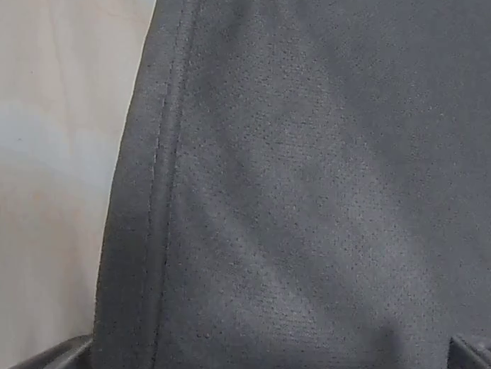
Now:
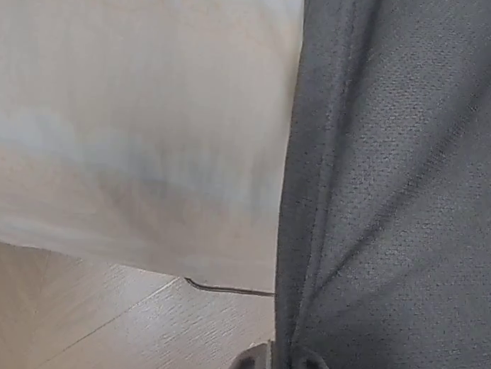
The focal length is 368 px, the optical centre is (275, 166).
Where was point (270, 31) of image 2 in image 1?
[47, 215]
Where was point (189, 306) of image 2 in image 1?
out of view
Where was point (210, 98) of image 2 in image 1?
out of view
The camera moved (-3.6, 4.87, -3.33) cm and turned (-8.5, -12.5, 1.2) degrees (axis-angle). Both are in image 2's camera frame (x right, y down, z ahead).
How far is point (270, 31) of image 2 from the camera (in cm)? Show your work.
Match in image 1: (47, 215)
Lens distortion: too large to triangulate
Estimated depth ≈ 12.8 cm
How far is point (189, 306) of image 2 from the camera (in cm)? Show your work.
Match in image 1: out of view, so can't triangulate
Estimated depth ≈ 49.9 cm
